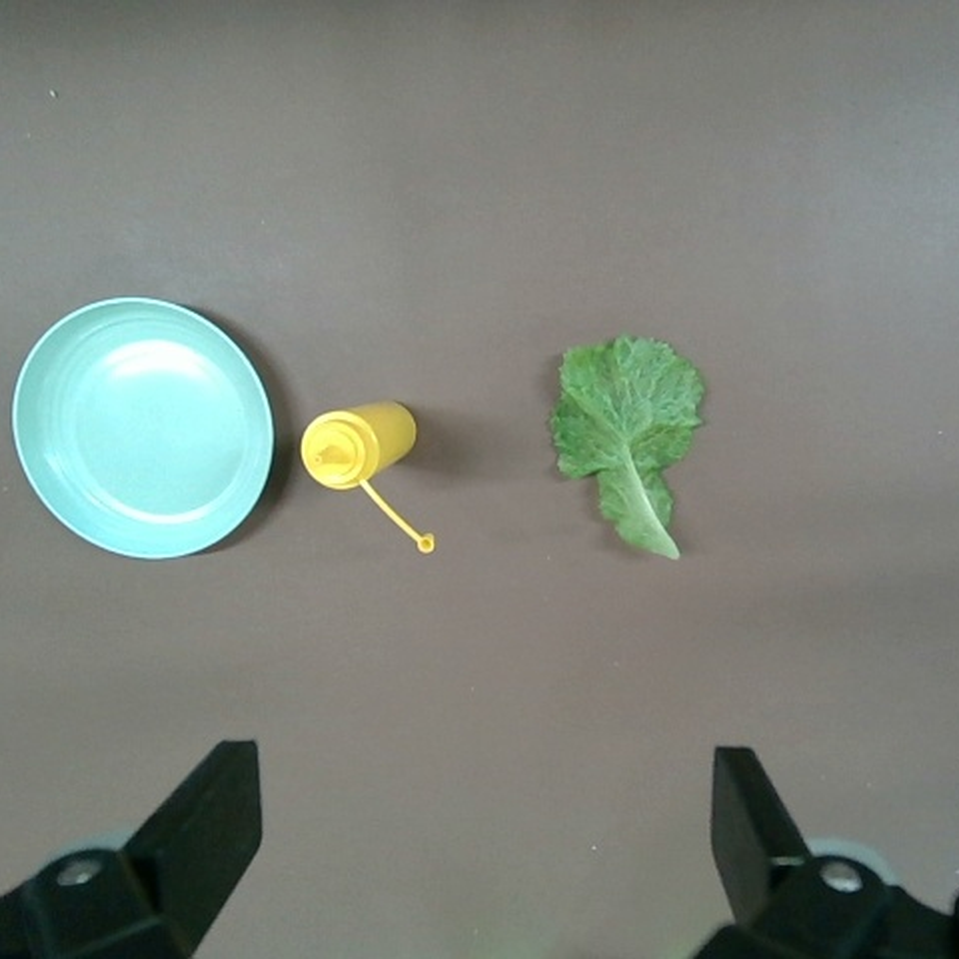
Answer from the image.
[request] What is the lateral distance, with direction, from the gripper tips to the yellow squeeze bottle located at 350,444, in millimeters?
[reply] left 101
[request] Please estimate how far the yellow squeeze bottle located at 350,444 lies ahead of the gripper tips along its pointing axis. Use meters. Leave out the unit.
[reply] 0.303
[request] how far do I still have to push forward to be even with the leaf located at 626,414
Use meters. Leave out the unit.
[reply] 0.431
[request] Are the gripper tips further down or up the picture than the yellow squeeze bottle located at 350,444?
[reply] down
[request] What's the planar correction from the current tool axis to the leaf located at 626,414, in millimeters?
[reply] right 77, up 62
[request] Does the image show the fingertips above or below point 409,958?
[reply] above
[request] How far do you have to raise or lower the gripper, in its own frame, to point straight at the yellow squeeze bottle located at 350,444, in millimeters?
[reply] up 48
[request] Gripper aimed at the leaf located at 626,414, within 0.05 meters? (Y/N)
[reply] N
